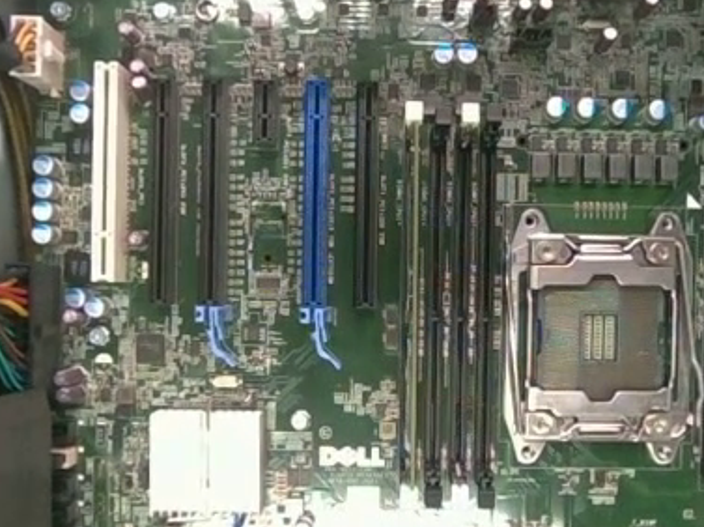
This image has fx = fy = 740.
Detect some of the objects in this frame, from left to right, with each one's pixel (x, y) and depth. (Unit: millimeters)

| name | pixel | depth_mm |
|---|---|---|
| white power connector | [42, 47] | 277 |
| white expansion slot | [111, 79] | 286 |
| black expansion slot | [165, 238] | 297 |
| black expansion slot | [215, 141] | 298 |
| black expansion slot | [266, 96] | 295 |
| blue expansion slot | [314, 311] | 290 |
| black expansion slot | [366, 200] | 300 |
| black expansion slot | [434, 408] | 300 |
| black expansion slot | [467, 137] | 290 |
| black expansion slot | [488, 243] | 300 |
| silver CPU socket | [600, 339] | 300 |

